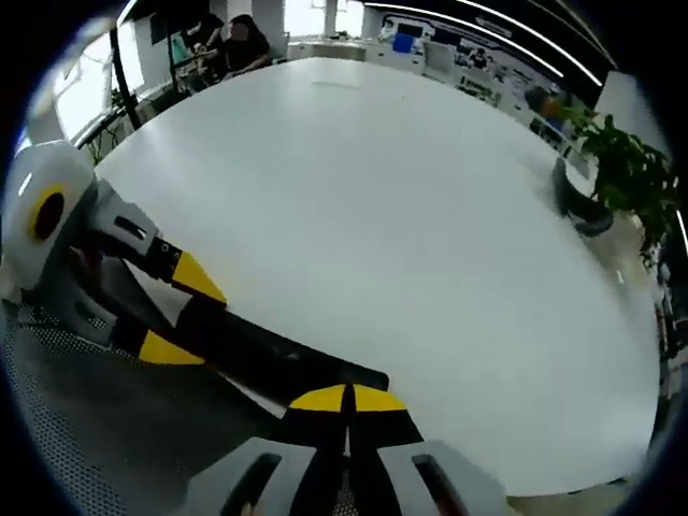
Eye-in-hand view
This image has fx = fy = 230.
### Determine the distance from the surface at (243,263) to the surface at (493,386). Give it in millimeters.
Best guess: 223 mm.

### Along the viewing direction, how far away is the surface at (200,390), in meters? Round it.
I'd estimate 0.12 m.

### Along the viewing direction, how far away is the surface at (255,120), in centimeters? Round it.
About 30 cm from the camera.

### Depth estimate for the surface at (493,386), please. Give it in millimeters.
I'd estimate 135 mm.

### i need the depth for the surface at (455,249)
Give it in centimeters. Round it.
Roughly 19 cm from the viewpoint.

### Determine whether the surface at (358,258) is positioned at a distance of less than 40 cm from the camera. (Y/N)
Y

